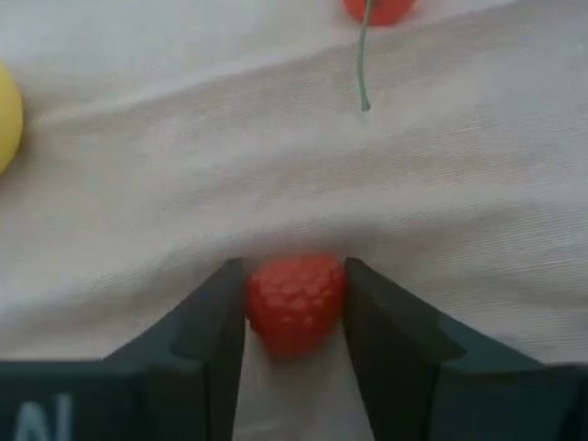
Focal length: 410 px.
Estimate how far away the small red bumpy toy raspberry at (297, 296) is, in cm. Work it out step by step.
Physical size ≈ 2.4 cm
Edge pixels: (297, 257), (297, 355)
Size in pixels = 355 - 257 = 98 px
Depth = focal length · physical size / size in pixels = 410 · 2.4 / 98 = 10.0 cm
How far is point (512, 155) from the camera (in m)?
0.113
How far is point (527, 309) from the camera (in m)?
0.103
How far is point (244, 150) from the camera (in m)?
0.124
